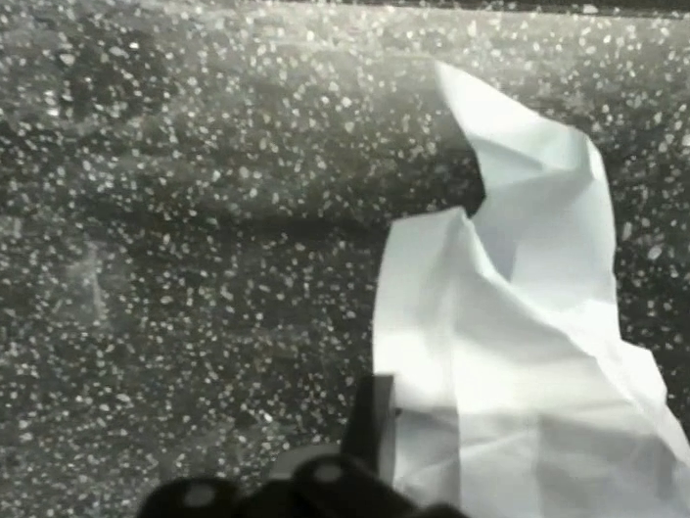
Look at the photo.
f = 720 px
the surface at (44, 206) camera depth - 23.1cm
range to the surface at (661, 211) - 19.1cm
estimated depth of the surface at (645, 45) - 18.4cm
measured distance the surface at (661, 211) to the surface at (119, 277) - 16.1cm
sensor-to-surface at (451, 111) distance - 19.7cm
